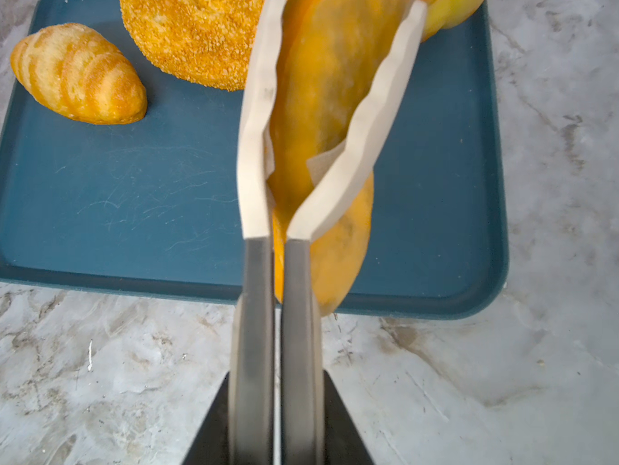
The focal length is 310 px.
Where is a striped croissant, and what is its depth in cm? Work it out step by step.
Pixel: (70, 68)
Edges: (51, 109), (114, 45)
Size in the image = √((114 - 51)² + (109 - 45)²) = 90 px
Physical size ≈ 6.5 cm
Distance = focal length · physical size / size in the image = 310 · 6.5 / 90 = 22.4 cm
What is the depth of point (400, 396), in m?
0.176
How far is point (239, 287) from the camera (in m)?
0.203
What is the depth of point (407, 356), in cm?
17.9
